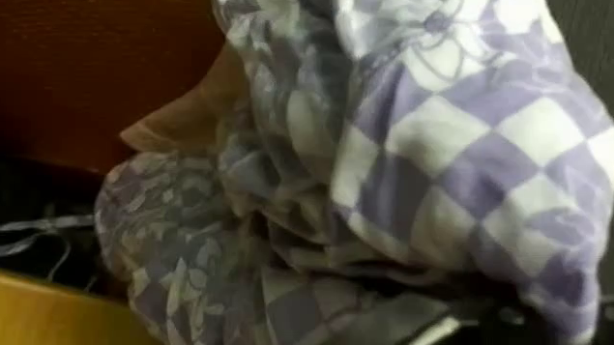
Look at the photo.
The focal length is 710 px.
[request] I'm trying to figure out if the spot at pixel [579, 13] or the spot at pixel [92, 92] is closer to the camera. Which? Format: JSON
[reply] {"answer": "spot at pixel [92, 92]"}
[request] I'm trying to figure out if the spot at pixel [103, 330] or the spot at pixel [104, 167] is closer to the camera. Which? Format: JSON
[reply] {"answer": "spot at pixel [103, 330]"}
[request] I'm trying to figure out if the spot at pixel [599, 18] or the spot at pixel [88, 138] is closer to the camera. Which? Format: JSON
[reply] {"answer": "spot at pixel [88, 138]"}
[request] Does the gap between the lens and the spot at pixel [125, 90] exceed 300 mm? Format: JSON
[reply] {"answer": true}
